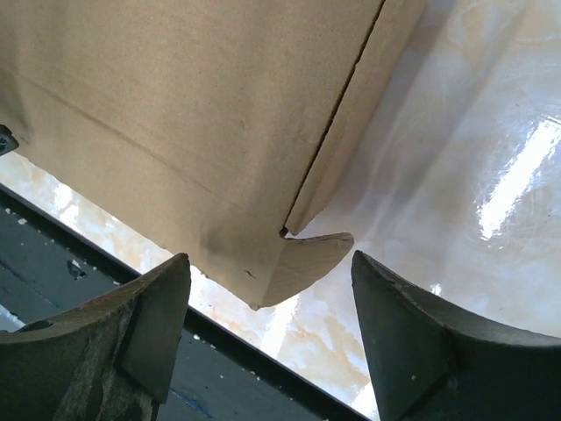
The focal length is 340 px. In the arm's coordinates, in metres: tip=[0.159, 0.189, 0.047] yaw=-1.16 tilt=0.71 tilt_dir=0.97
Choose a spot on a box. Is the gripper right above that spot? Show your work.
Box: pixel (209, 120)
Going straight down, the gripper lands at: (271, 260)
Gap right in the image ≈ -0.019 m
Gap up in the image ≈ 0.059 m
Image right, in the arm's axes = (cos(yaw), sin(yaw)) = (cos(-1.16), sin(-1.16)) = (0.399, -0.917)
Image up, in the arm's axes = (-sin(yaw), cos(yaw)) = (0.917, 0.399)
Move = gap right * image right + gap up * image up = -0.019 * (0.399, -0.917) + 0.059 * (0.917, 0.399) = (0.047, 0.041) m
Goal = tip + move = (0.159, 0.189) + (0.047, 0.041) = (0.206, 0.230) m
Length of the move = sqrt(0.047^2 + 0.041^2) = 0.062 m
Lined up (within 0.02 m)? 0.062 >= 0.02, so no
